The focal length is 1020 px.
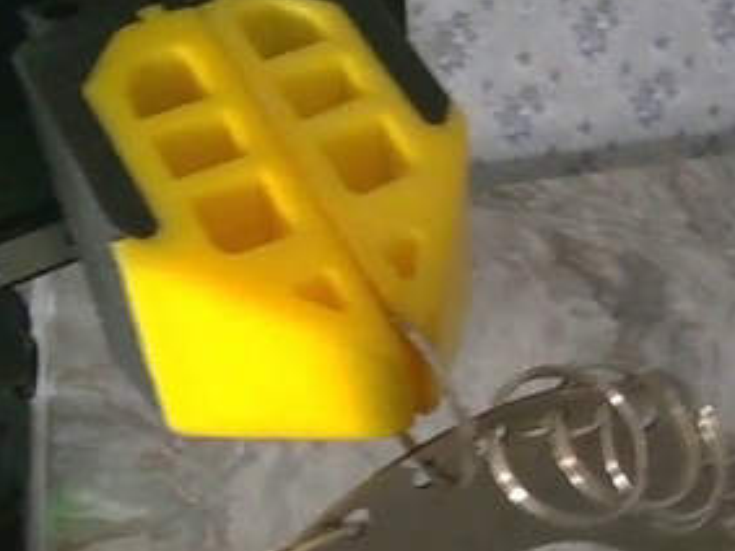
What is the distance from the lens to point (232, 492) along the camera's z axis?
501 millimetres

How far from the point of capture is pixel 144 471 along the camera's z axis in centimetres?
51.2

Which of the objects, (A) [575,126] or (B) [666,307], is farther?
(A) [575,126]

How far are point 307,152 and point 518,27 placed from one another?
67.3 cm

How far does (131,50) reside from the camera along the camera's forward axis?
136 millimetres

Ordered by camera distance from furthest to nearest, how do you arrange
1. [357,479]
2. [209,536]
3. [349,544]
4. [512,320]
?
[512,320] > [357,479] > [209,536] > [349,544]

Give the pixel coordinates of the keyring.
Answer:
(616, 448)

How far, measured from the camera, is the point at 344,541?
0.416ft

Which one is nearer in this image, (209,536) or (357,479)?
(209,536)

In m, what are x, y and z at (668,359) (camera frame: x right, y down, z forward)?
(0.172, 0.049, 0.587)

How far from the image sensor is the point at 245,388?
129mm

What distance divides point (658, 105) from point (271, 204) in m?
0.77

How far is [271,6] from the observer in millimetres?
144

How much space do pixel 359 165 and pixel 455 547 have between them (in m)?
0.05

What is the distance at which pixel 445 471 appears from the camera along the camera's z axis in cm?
13.2

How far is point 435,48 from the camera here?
0.76m

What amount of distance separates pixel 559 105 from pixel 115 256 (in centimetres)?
72.9

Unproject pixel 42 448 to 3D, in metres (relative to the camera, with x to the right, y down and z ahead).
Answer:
(-0.170, 0.091, 0.524)
